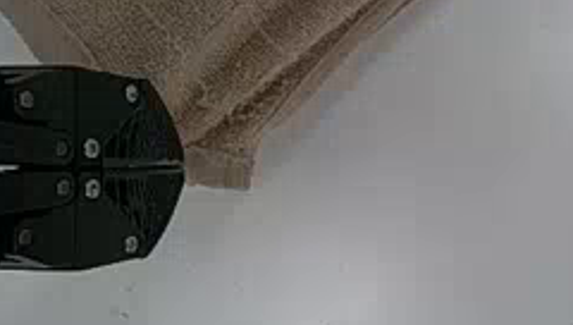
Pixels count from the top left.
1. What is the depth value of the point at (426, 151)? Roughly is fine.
0.30 m
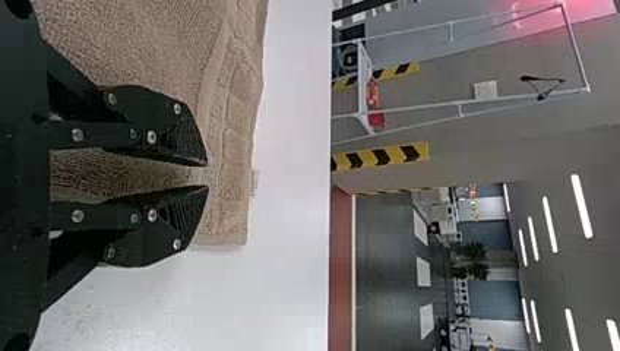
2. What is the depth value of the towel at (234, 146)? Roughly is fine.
0.26 m
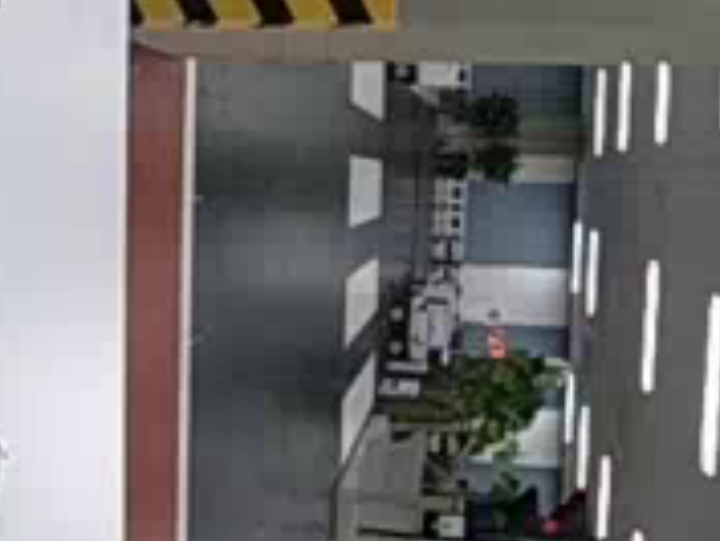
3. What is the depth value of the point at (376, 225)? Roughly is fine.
8.21 m
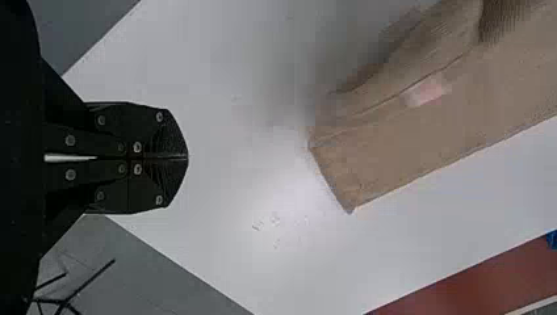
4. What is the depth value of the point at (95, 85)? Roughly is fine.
0.28 m
